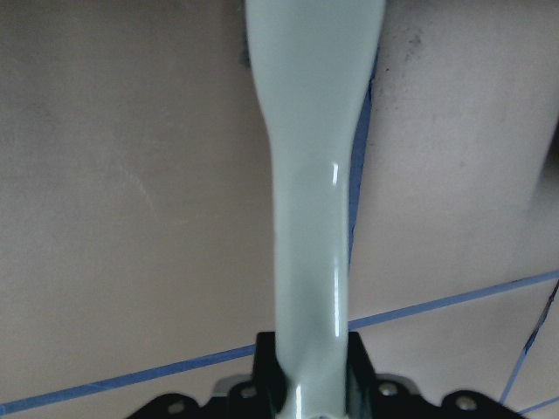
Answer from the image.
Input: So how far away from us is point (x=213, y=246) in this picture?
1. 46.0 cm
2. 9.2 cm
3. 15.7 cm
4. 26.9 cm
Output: 4
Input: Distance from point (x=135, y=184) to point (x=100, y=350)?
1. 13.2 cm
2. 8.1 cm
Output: 1
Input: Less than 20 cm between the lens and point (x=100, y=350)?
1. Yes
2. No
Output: 2
